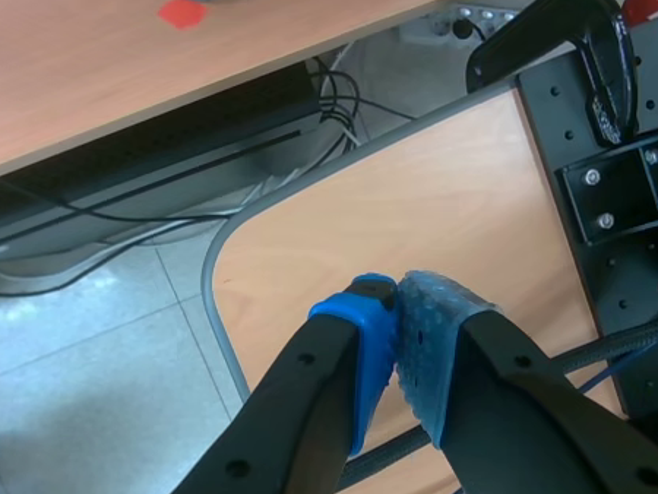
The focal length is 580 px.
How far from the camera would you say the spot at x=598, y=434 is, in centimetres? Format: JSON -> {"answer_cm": 7.1}
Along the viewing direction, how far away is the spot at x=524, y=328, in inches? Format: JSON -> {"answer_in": 15.2}
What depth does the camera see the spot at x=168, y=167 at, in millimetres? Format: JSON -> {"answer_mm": 553}
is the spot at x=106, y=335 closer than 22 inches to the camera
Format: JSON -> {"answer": false}
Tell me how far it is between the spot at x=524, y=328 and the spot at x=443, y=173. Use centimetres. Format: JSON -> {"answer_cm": 11.9}
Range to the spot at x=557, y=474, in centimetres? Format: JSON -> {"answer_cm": 7.2}
